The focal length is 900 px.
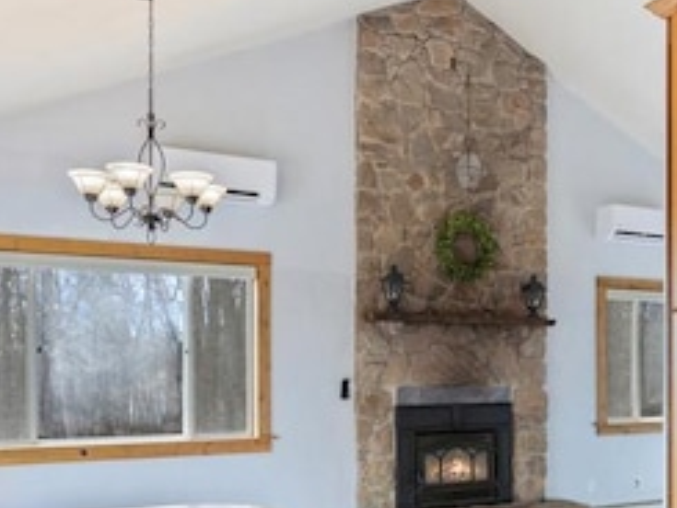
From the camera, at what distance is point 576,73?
7.09 metres

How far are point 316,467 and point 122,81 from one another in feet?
9.09

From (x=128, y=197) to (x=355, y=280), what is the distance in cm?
175

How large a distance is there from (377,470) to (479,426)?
2.87 feet

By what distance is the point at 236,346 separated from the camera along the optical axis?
6287mm

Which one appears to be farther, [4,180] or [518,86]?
[518,86]

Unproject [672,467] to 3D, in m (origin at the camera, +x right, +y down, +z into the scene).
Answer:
(1.02, 0.65, 2.56)

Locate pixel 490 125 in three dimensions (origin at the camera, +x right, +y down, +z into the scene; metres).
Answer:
(1.20, -0.99, 7.04)

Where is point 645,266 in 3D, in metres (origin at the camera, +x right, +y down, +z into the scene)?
(2.66, 0.09, 7.51)

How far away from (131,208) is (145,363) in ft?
3.26

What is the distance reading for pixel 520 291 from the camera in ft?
22.8

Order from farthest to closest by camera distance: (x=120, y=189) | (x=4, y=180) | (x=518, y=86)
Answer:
1. (x=518, y=86)
2. (x=4, y=180)
3. (x=120, y=189)

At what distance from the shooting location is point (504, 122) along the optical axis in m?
7.09

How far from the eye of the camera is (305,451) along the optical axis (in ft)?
20.6

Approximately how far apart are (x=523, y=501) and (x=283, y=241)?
2.68 meters

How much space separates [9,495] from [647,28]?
4.98 meters

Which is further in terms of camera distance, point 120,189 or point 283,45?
point 283,45

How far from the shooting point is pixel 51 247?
5.92m

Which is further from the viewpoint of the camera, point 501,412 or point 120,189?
point 501,412

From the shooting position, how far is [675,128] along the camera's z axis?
2696mm

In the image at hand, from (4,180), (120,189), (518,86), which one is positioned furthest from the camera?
(518,86)

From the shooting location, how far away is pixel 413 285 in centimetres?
664

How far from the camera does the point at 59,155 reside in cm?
603
